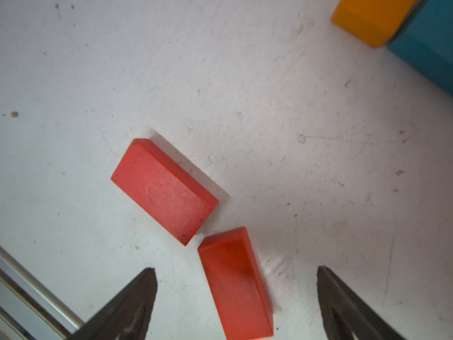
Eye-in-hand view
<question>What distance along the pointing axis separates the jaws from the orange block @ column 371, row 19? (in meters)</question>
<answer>0.045 m.</answer>
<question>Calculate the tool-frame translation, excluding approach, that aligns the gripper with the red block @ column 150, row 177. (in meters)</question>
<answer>0.054 m to the left / 0.034 m up.</answer>
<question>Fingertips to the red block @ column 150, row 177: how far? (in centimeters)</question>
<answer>7.3 cm.</answer>
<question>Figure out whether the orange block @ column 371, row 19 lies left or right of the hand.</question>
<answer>Right.</answer>
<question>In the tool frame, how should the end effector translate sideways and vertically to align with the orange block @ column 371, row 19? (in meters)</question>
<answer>0.059 m to the right / 0.107 m up.</answer>
